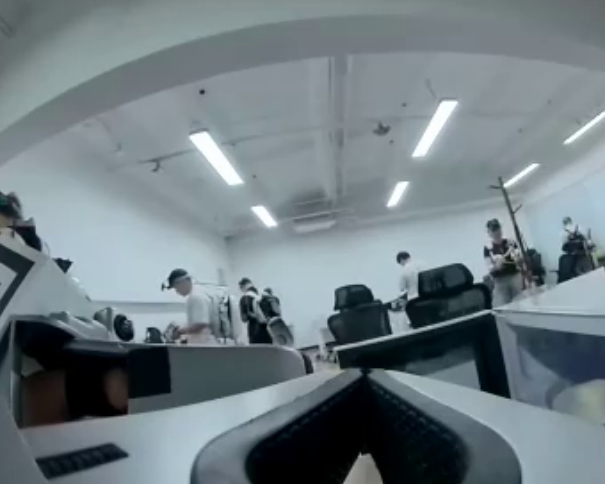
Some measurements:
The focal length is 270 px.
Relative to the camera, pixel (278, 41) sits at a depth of 104.4 centimetres.
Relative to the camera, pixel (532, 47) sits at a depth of 92.4 centimetres.
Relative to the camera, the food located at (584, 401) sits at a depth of 26.7 centimetres.
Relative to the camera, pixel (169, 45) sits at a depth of 99.3 centimetres.
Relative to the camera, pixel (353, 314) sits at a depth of 210.1 centimetres.
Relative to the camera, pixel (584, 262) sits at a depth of 226.7 centimetres.
